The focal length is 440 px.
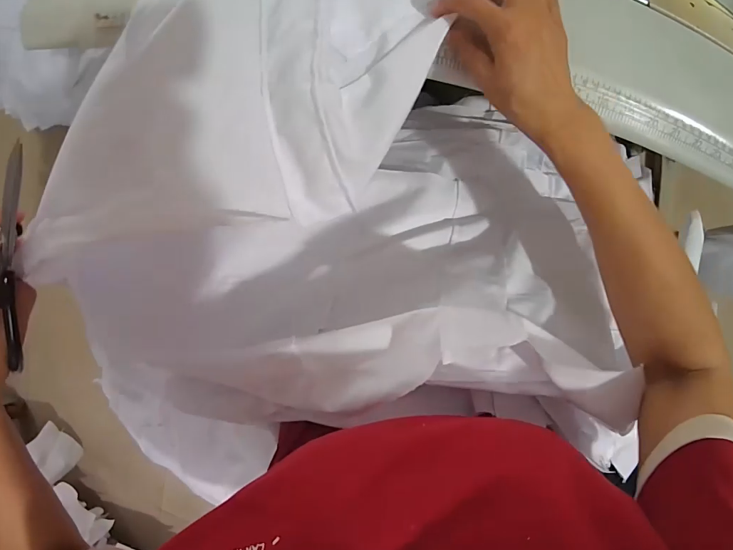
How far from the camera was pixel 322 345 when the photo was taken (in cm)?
29.9

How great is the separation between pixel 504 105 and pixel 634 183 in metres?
0.107

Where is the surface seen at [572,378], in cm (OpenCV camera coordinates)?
(13.1, 6.4, 25.1)

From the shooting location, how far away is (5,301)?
0.188m

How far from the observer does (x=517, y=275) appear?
13.26 inches

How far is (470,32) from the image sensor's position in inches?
10.65

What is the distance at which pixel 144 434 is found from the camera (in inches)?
20.52

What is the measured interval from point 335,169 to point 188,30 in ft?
0.468

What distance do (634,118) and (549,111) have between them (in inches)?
4.21

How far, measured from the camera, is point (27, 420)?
3.457ft

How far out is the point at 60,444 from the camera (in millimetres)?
951

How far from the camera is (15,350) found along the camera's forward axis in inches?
7.83

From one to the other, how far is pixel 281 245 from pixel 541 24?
0.952 feet

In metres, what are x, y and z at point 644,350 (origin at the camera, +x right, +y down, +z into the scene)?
(0.205, 0.054, 0.272)

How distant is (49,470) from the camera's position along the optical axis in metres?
0.867

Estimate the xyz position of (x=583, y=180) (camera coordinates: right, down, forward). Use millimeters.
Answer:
(146, -62, 265)
